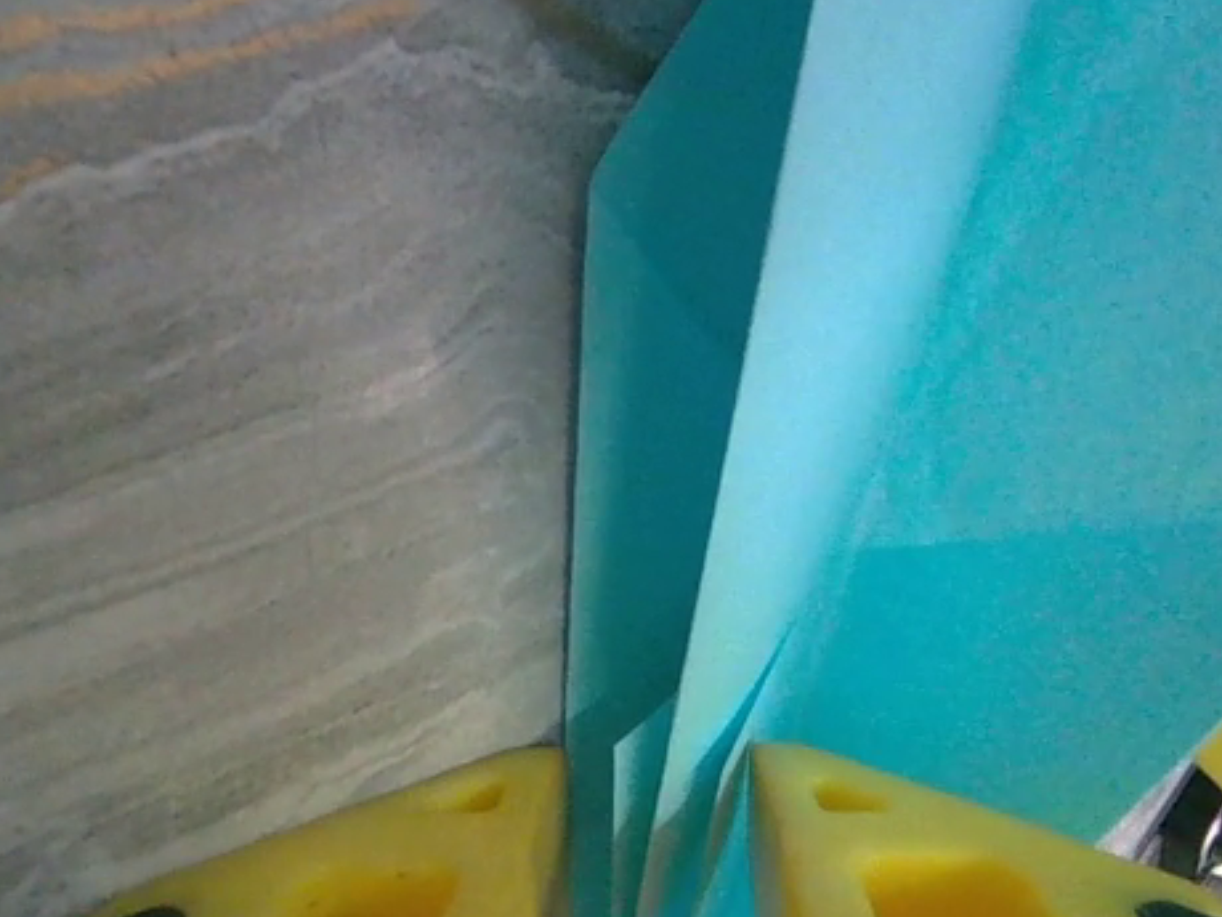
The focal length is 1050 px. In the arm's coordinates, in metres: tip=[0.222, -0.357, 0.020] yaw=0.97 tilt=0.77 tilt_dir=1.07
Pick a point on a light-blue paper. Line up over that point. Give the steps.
Light-blue paper: at (1013, 394)
Going straight down, the gripper lands at: (654, 803)
Error right in the image ≈ 0.035 m
Error up in the image ≈ 0.032 m
Image right, in the arm's axes = (cos(yaw), sin(yaw)) = (cos(0.97), sin(0.97)) = (0.565, 0.825)
Image up, in the arm's axes = (-sin(yaw), cos(yaw)) = (-0.825, 0.565)
Move = error right × image right + error up × image up = 0.035 × (0.565, 0.825) + 0.032 × (-0.825, 0.565) = (-0.007, 0.047) m
Goal = tip + move = (0.222, -0.357) + (-0.007, 0.047) = (0.215, -0.310) m
Distance to move = √((-0.007)² + 0.047²) = 0.048 m
Lined up to begin with (within 0.02 m)? 0.048 ≥ 0.02, so no
